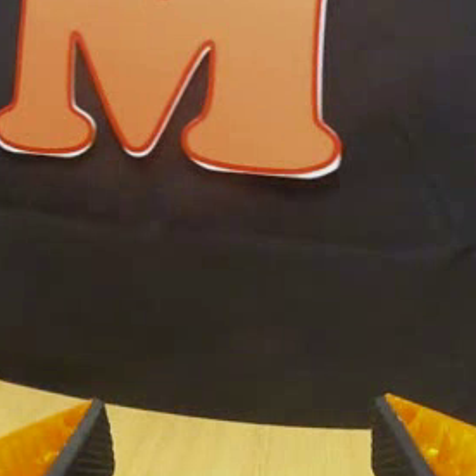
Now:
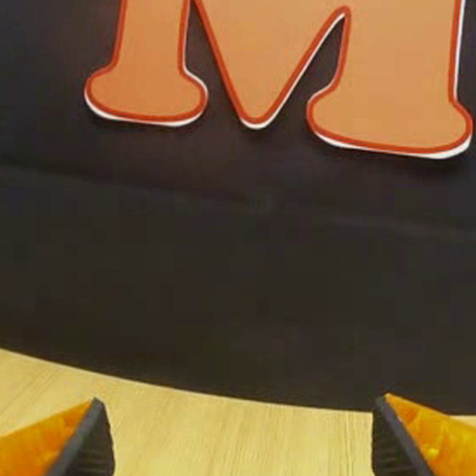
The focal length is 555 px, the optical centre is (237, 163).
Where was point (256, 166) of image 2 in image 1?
[143, 191]
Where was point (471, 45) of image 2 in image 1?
[335, 69]
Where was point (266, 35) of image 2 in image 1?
[142, 70]
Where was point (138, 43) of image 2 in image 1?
[34, 83]
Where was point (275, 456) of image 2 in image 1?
[187, 465]
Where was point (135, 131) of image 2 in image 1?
[37, 163]
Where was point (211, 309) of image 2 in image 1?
[119, 326]
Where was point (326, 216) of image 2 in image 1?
[211, 236]
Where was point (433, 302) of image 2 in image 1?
[326, 317]
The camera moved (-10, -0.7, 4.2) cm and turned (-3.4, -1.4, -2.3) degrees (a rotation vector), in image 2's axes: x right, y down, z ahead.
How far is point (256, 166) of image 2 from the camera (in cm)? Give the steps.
In image 1: (143, 191)
Lens distortion: small
Without the rotation = (143, 191) rotated by (3.4, 1.4, 2.3) degrees = (157, 155)
Shift in x = 157 - 256 = -99 px
Pixels from centre = 157 - 237 = -80 px
Depth = (focal length * move right - pixels from centre * move ahead) / shift = (555 * (-10) - (-80) * 4.2) / (-99) = (-5550 - (-336)) / (-99) = -5214 / (-99) = 52.7 cm
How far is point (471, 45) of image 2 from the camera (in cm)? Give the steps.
In image 1: (335, 69)
Lens distortion: too large to triangulate
Estimated depth: about 45.4 cm
